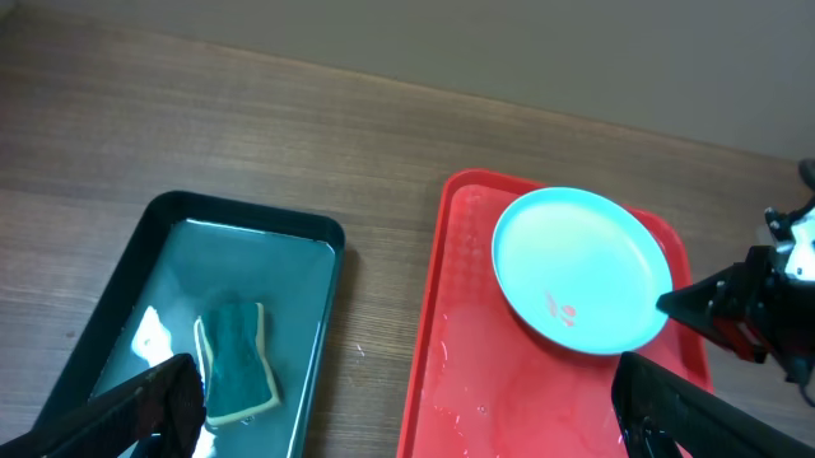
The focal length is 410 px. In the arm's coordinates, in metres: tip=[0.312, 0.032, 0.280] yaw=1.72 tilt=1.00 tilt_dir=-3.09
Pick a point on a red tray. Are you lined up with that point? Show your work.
Red tray: pixel (511, 395)
Where the gripper would land, going straight down: (353, 447)
Gap right in the image ~ 0.142 m
Gap up in the image ~ 0.046 m
Image right, in the arm's axes = (cos(yaw), sin(yaw)) = (cos(1.72), sin(1.72)) = (-0.149, 0.989)
Image up, in the arm's axes = (-sin(yaw), cos(yaw)) = (-0.989, -0.149)
Move = gap right * image right + gap up * image up = 0.142 * (-0.149, 0.989) + 0.046 * (-0.989, -0.149) = (-0.067, 0.134) m
New position = tip + move = (0.312, 0.032) + (-0.067, 0.134) = (0.245, 0.166) m
Distance to move = sqrt((-0.067)**2 + 0.134**2) = 0.150 m
Lined up (within 0.02 m)? 0.150 >= 0.02, so no
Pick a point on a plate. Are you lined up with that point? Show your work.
Plate: pixel (578, 258)
Where the gripper would land, going straight down: (353, 447)
Gap right in the image ~ 0.235 m
Gap up in the image ~ 0.191 m
Image right, in the arm's axes = (cos(yaw), sin(yaw)) = (cos(1.72), sin(1.72)) = (-0.149, 0.989)
Image up, in the arm's axes = (-sin(yaw), cos(yaw)) = (-0.989, -0.149)
Move = gap right * image right + gap up * image up = 0.235 * (-0.149, 0.989) + 0.191 * (-0.989, -0.149) = (-0.224, 0.204) m
New position = tip + move = (0.312, 0.032) + (-0.224, 0.204) = (0.088, 0.236) m
Distance to move = sqrt((-0.224)**2 + 0.204**2) = 0.303 m
Lined up (within 0.02 m)? 0.303 >= 0.02, so no
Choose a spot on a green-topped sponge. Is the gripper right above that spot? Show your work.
Green-topped sponge: pixel (242, 389)
Where the gripper would land, going straight down: (353, 447)
Gap right in the image ~ -0.092 m
Gap up in the image ~ 0.037 m
Image right, in the arm's axes = (cos(yaw), sin(yaw)) = (cos(1.72), sin(1.72)) = (-0.149, 0.989)
Image up, in the arm's axes = (-sin(yaw), cos(yaw)) = (-0.989, -0.149)
Move = gap right * image right + gap up * image up = -0.092 * (-0.149, 0.989) + 0.037 * (-0.989, -0.149) = (-0.023, -0.097) m
New position = tip + move = (0.312, 0.032) + (-0.023, -0.097) = (0.289, -0.065) m
Distance to move = sqrt((-0.023)**2 + (-0.097)**2) = 0.100 m
Lined up (within 0.02 m)? 0.100 >= 0.02, so no
